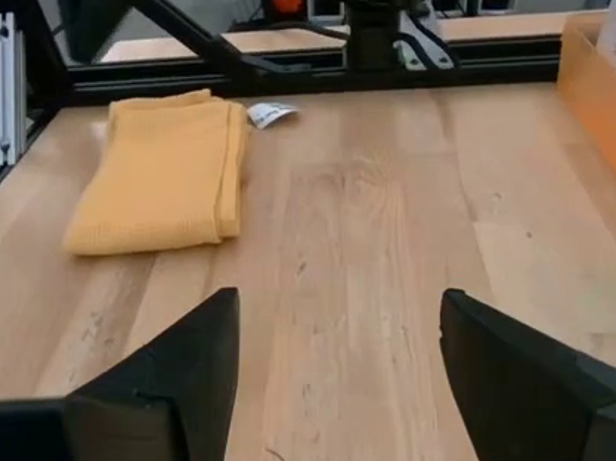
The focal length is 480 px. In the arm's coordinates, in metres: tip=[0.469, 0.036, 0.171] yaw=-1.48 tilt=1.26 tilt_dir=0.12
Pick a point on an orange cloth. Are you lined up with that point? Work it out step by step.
Orange cloth: at (157, 169)
Spot straight below the gripper: below the image
Gap right in the image ≈ -0.138 m
Gap up in the image ≈ 0.267 m
Image right, in the arm's axes = (cos(yaw), sin(yaw)) = (cos(-1.48), sin(-1.48)) = (0.091, -0.996)
Image up, in the arm's axes = (-sin(yaw), cos(yaw)) = (0.996, 0.091)
Move = gap right × image right + gap up × image up = -0.138 × (0.091, -0.996) + 0.267 × (0.996, 0.091) = (0.253, 0.162) m
Target = tip + move = (0.469, 0.036) + (0.253, 0.162) = (0.722, 0.198) m
Length of the move = √(0.253² + 0.162²) = 0.300 m
Lined up (within 0.02 m)? 0.300 ≥ 0.02, so no
